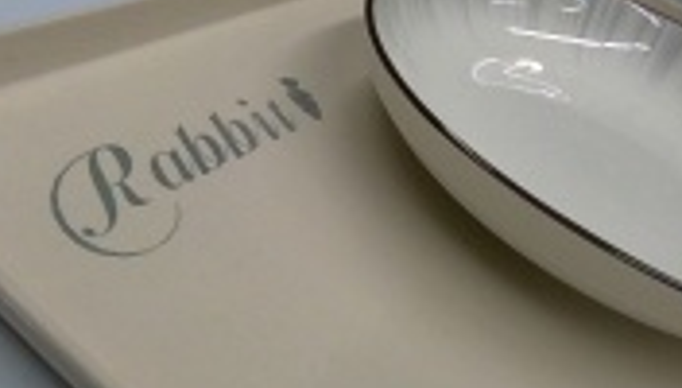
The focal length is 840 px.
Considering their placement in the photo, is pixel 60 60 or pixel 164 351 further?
pixel 60 60

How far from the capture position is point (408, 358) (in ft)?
0.596

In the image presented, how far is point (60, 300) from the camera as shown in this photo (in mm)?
157

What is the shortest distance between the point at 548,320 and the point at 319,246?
60 millimetres

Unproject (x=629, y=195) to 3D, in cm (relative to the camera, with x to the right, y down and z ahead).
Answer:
(9.3, 0.1, 28.0)

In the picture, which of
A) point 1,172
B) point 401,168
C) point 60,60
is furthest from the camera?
point 401,168

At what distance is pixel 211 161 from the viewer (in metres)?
0.210

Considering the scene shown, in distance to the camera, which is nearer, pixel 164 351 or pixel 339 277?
pixel 164 351

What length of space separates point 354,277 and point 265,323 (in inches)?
1.19

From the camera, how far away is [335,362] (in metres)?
0.172

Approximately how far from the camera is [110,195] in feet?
0.608

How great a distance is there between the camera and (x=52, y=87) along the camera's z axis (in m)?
0.208

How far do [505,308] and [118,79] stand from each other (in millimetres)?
116

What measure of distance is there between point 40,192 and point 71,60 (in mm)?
53

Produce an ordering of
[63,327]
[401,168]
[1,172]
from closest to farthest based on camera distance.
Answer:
1. [63,327]
2. [1,172]
3. [401,168]

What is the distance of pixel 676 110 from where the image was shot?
320 mm

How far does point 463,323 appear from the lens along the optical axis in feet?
0.646

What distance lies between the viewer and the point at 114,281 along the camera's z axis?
166 millimetres

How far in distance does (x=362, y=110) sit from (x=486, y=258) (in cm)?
6.4

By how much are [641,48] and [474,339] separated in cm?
17.9

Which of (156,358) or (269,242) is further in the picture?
(269,242)

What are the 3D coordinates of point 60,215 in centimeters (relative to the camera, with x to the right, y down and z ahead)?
(-6.0, 0.5, 17.4)

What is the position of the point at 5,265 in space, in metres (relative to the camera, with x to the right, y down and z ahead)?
(-0.065, 0.014, 0.159)
